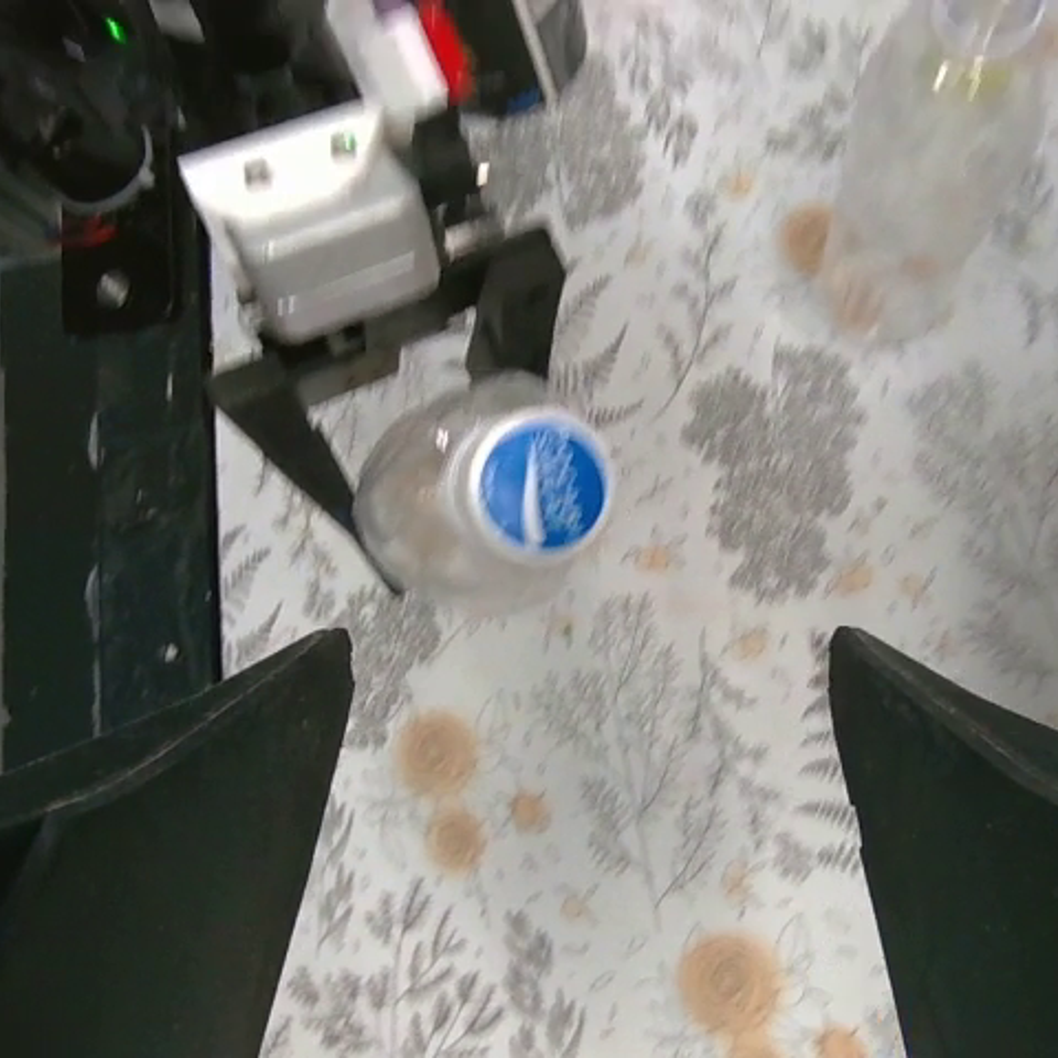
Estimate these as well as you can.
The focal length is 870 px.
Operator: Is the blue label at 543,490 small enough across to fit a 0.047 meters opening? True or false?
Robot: true
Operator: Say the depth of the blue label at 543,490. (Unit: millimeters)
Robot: About 164 millimeters.
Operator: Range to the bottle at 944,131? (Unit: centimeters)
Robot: Maybe 28.1 centimeters.
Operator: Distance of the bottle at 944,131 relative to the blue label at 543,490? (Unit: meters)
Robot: Around 0.211 meters.
